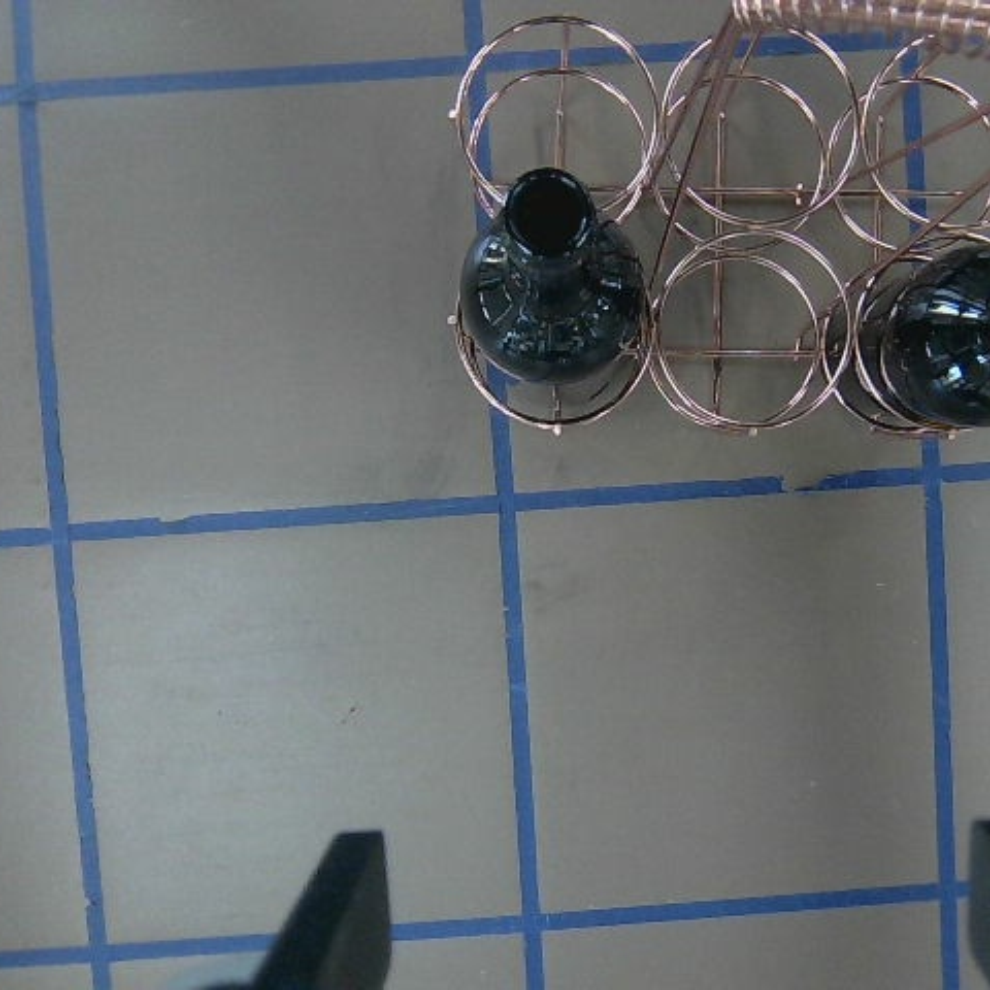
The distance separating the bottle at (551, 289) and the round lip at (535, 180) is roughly 0.050 metres.
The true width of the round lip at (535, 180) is 0.025 metres.
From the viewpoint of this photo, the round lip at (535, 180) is 0.270 metres away.
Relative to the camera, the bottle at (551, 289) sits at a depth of 0.316 metres.
